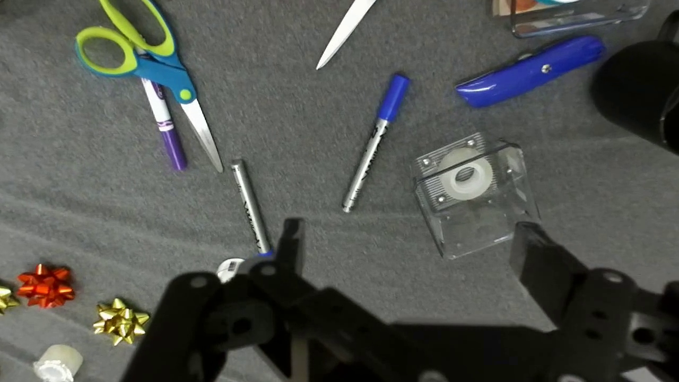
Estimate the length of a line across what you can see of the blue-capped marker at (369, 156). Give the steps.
Actual span ≈ 16.6 cm
Endpoints: (347, 212), (402, 75)
Apparent span = √((402 − 347)² + (212 − 75)²) = 148 px
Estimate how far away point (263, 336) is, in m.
0.115
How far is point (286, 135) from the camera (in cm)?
42.3
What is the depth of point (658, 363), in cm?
11.2
